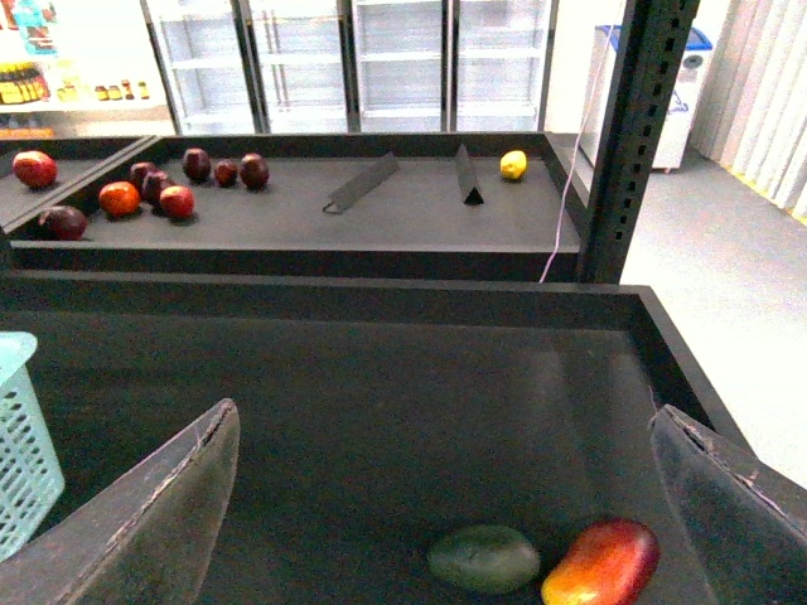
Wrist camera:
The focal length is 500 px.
To aim the arm at the green avocado at (x=488, y=560), jog it 67 mm right and 346 mm down.
The remaining forward travel before the fingers are even with the green avocado at (x=488, y=560) is 196 mm.
